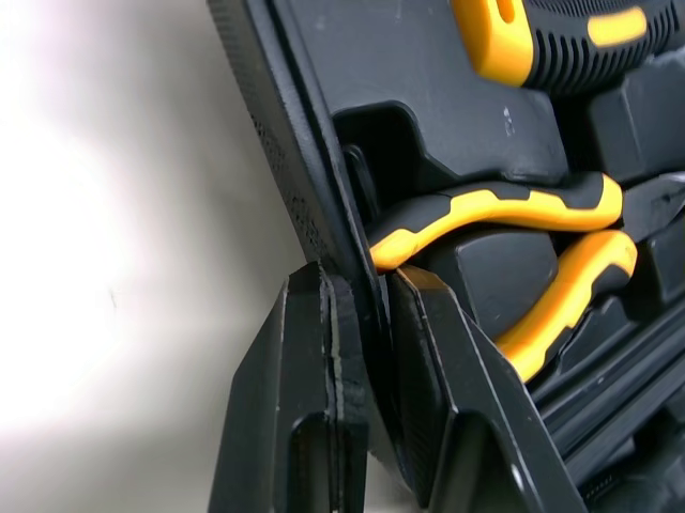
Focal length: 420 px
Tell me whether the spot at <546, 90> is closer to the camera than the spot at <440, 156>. no
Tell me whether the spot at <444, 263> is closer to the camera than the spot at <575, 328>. yes
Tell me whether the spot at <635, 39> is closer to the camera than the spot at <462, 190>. no
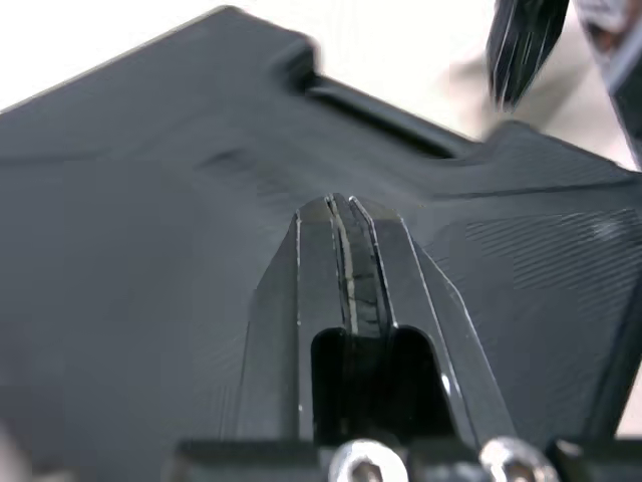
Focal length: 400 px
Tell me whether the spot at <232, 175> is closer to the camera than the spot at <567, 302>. no
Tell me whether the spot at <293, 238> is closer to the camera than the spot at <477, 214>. yes
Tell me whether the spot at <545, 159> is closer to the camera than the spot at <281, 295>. no
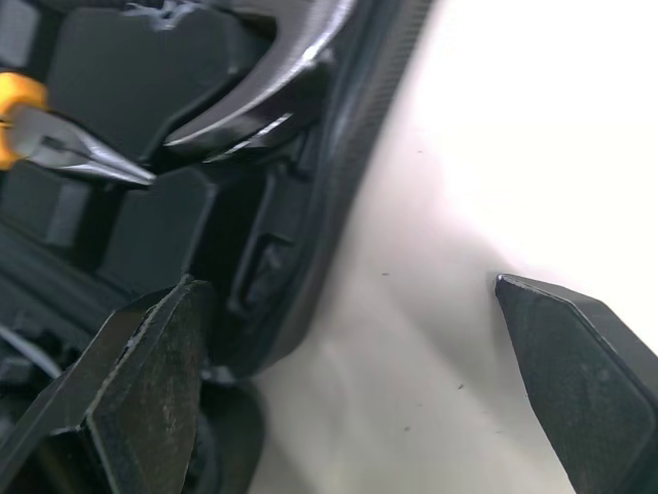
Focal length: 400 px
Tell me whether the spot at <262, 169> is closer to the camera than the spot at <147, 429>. no
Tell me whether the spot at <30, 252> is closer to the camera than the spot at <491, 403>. no
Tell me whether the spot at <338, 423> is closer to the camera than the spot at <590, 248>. no
